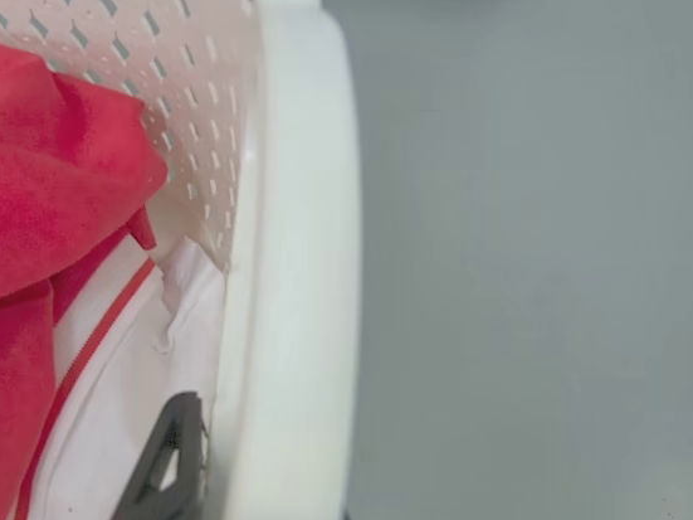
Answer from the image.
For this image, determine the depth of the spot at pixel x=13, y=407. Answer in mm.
140 mm or so.
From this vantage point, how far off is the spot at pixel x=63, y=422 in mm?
Roughly 156 mm.
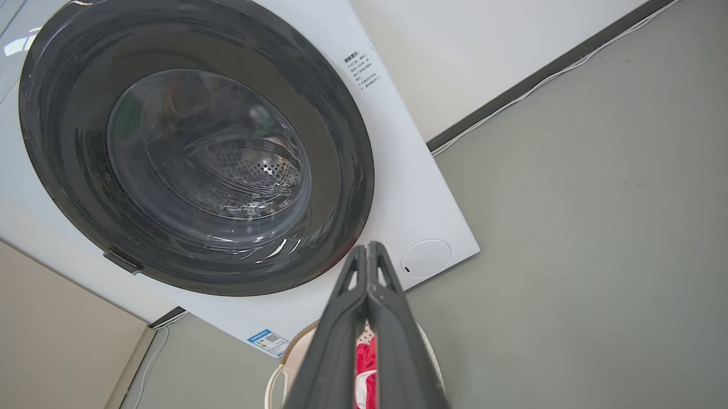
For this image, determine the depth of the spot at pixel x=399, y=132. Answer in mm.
446 mm or so.
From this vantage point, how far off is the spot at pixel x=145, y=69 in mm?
Roughly 357 mm.
